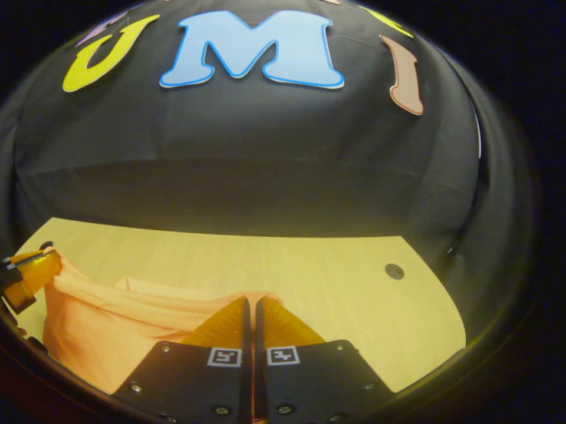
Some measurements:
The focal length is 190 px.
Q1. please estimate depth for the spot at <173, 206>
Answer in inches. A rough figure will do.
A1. Roughly 13 in from the viewpoint.

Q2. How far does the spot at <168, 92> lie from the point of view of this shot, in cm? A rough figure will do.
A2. I'd estimate 23 cm.

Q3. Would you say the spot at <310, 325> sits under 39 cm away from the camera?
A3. yes

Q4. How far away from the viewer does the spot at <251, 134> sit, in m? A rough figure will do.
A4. It's 0.30 m away.

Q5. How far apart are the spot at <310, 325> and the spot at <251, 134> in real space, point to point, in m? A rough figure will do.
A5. Close to 0.36 m.

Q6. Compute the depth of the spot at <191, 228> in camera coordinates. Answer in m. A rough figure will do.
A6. Its depth is about 0.37 m.

